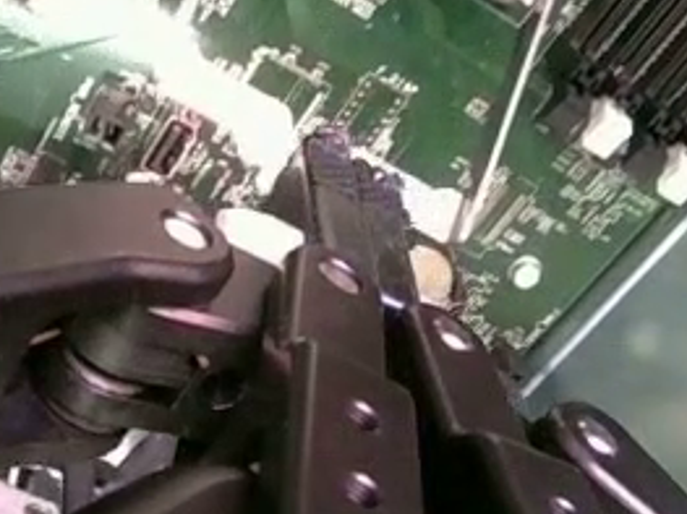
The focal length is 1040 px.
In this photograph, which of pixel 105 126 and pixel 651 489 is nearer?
pixel 651 489

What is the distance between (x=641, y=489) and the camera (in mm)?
116

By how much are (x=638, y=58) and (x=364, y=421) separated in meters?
0.143

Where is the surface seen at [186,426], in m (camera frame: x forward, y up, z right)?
(0.114, -0.019, -0.018)

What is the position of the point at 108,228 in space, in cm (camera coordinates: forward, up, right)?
(10.6, 0.3, -2.4)

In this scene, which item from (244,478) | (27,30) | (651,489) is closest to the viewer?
(244,478)

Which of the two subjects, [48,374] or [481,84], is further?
[481,84]

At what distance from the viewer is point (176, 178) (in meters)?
0.223

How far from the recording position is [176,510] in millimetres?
80

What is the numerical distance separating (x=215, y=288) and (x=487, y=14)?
11.7 cm

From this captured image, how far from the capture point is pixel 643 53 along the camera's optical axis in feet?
0.703

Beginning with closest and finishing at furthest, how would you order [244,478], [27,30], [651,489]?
[244,478], [651,489], [27,30]

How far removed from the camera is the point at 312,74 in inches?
8.42

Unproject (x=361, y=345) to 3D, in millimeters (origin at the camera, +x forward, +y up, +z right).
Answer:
(110, -9, 2)

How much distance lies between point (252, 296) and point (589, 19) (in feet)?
0.387

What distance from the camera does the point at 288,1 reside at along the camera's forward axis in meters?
0.205

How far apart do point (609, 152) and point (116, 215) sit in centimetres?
12.7

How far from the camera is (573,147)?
229 mm

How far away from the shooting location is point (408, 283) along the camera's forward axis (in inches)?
5.44

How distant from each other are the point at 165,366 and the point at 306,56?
0.114 metres

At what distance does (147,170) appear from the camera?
0.209m

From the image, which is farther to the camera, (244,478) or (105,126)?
(105,126)
